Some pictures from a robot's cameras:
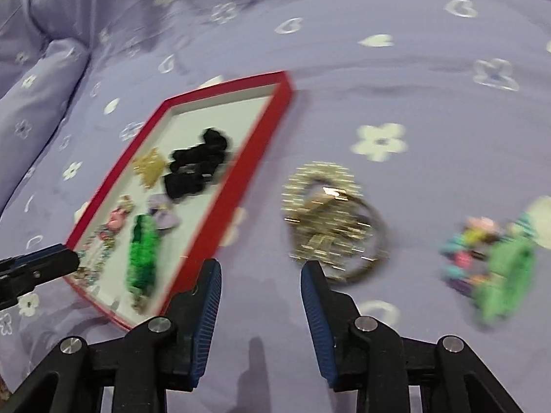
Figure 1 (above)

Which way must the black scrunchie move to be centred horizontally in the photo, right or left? Right
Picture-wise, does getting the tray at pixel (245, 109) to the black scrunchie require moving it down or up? Down
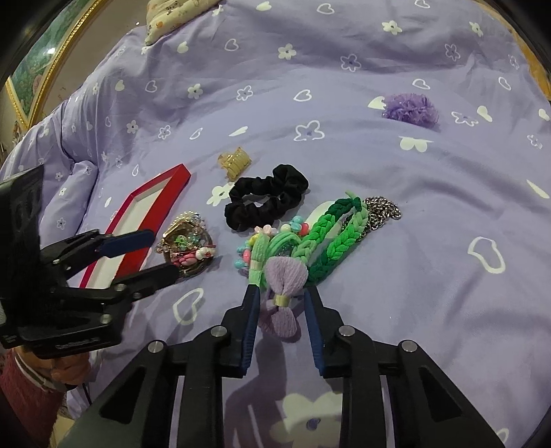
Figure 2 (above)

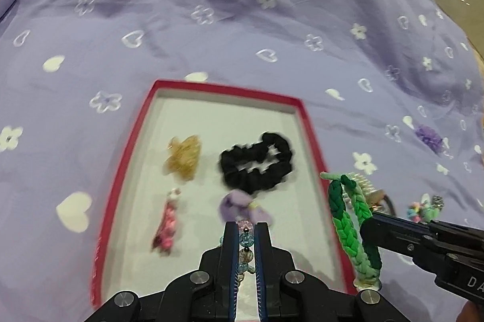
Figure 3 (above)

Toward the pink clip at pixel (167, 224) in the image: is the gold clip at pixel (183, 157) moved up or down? Down
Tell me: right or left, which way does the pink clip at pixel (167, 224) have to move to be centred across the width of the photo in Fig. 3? Right
